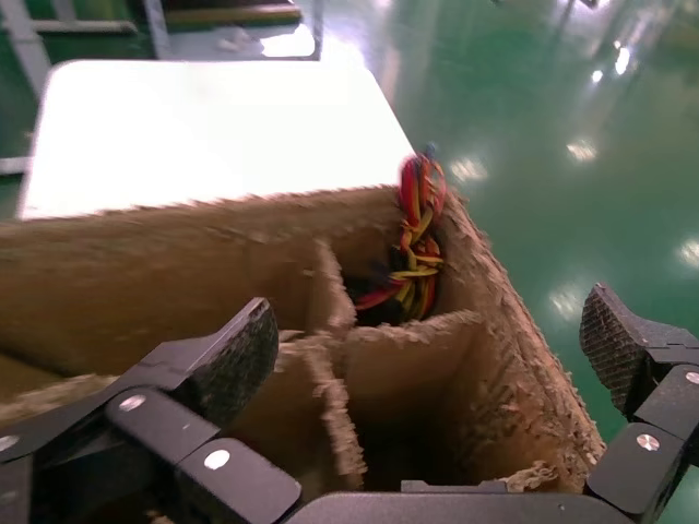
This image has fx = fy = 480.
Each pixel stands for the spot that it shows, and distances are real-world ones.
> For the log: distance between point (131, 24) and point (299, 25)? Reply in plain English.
Approximately 3.1 ft.
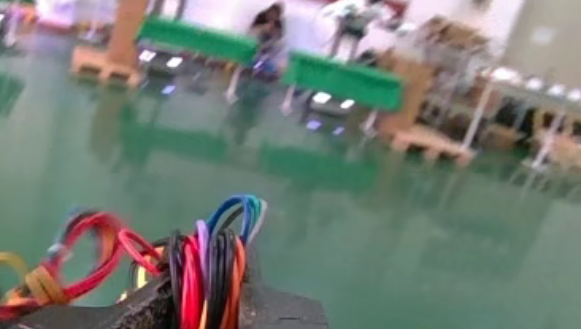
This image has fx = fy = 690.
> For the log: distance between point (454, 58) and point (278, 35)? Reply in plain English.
Approximately 5.5 ft.
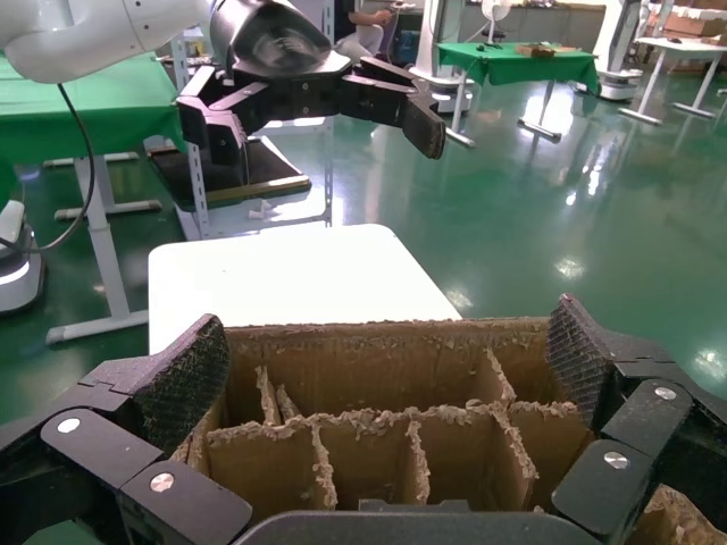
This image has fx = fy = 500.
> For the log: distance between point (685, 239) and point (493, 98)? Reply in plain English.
Approximately 9.1 ft.
